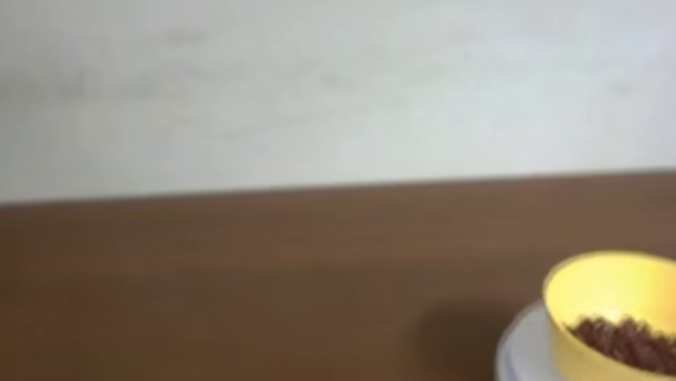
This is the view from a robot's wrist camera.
[request] The spot at column 8, row 80 — depth in cm?
[reply] 60 centimeters.
[request] Which of the spot at column 410, row 304 and the spot at column 281, row 4 is at the greater distance from the camera?
[reply] The spot at column 281, row 4.
[request] Say whether the spot at column 174, row 60 is located less than 41 centimeters from the camera that shot this. Yes or no?
[reply] No.
[request] Is the gap between the camera and the spot at column 379, row 20 smaller than 83 centimeters? Yes or no?
[reply] Yes.
[request] Estimate the distance from the camera to the spot at column 78, row 29. Answer in cm.
[reply] 59 centimeters.
[request] Length of the straight line joining the spot at column 302, row 306 and the spot at column 78, row 29 in cm?
[reply] 34 centimeters.
[request] In this picture, how far from the camera is the spot at column 302, row 306 in cm?
[reply] 51 centimeters.
